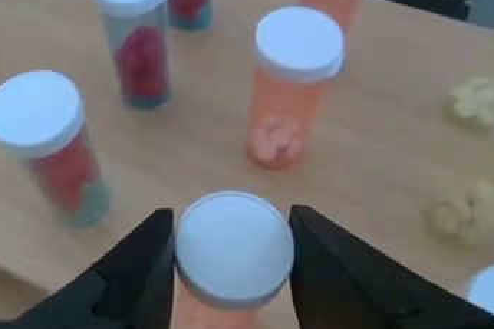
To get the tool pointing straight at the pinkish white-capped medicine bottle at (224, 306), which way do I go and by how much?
3 mm to the left, 7 mm down
